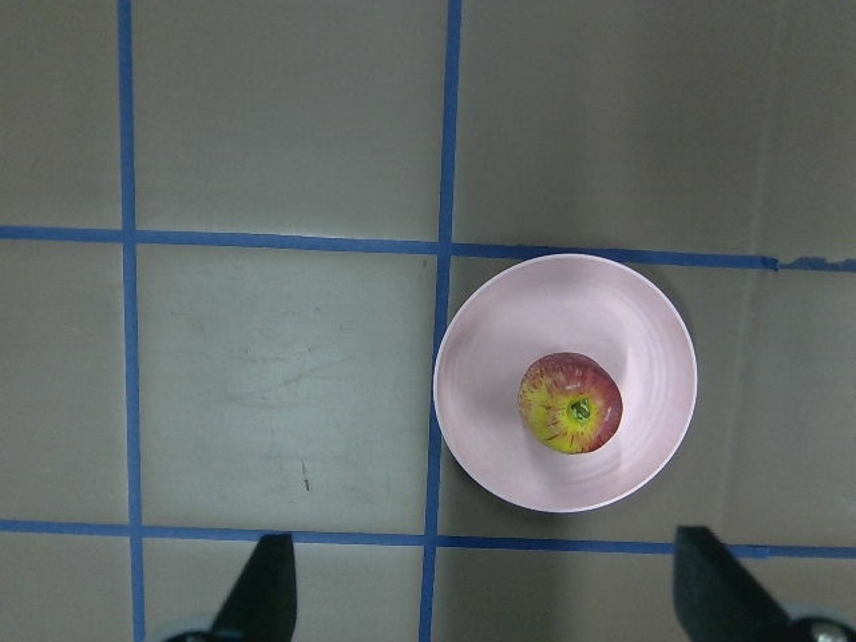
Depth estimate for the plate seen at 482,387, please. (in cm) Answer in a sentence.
The distance between the lens and the plate seen at 482,387 is 48.9 centimetres.
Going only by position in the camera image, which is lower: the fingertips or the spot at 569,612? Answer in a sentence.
The spot at 569,612 is lower in the camera image.
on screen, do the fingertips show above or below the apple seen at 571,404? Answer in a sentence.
The fingertips appear below the apple seen at 571,404 in the 2D image.
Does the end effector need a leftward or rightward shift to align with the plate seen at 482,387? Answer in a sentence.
The plate seen at 482,387 is positioned to the gripper's right.
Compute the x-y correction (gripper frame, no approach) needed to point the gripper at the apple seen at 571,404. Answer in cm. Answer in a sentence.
To line the gripper up with the apple seen at 571,404 in its own frame, it should move 8.2 centimetres to the right and 2.5 centimetres down.
